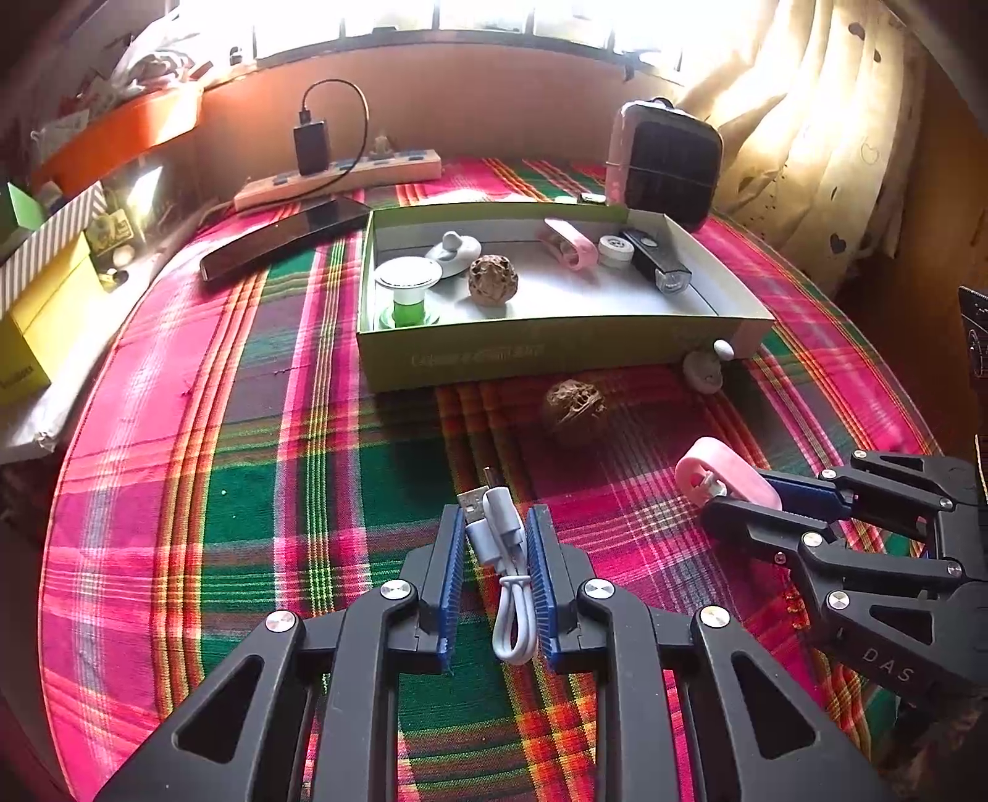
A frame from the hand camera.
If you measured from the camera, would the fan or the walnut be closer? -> The walnut
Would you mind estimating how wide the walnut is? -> 2.8 centimetres
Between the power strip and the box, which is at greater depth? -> The power strip
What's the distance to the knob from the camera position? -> 18.1 centimetres
